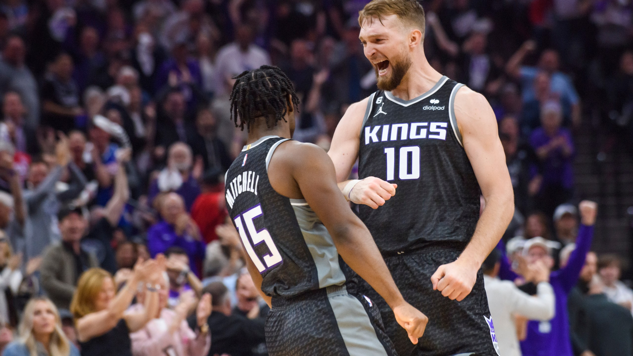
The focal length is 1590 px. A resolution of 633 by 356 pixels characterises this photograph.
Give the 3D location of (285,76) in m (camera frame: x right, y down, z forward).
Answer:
(-0.14, -0.45, 7.13)

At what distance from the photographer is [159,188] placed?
65.8 ft

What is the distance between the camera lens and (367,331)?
6492 millimetres

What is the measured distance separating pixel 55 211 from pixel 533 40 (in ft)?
44.9

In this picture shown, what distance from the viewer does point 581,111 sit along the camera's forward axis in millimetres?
27937

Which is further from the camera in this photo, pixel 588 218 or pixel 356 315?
pixel 588 218

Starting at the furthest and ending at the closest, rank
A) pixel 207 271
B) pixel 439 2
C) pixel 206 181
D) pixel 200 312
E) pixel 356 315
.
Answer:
pixel 439 2 → pixel 206 181 → pixel 207 271 → pixel 200 312 → pixel 356 315

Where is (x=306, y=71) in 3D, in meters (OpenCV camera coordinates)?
(-0.16, -1.66, 24.87)

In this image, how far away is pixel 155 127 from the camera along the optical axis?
22.2 metres

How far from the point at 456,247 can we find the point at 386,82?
913 mm

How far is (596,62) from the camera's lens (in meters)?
27.5

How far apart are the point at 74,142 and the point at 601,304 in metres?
6.50

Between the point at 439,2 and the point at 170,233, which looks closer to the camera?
the point at 170,233

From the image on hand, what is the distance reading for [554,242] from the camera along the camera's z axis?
2003 cm

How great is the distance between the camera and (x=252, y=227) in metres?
6.74

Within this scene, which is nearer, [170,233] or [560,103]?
[170,233]

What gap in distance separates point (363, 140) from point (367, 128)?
0.06m

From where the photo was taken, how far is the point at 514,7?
98.8 ft

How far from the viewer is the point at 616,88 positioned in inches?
1049

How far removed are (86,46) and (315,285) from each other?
57.1 feet

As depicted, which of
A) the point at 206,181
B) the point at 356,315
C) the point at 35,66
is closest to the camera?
the point at 356,315

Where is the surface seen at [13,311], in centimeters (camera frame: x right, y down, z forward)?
(-283, 124, 1485)

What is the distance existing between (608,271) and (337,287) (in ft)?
42.0
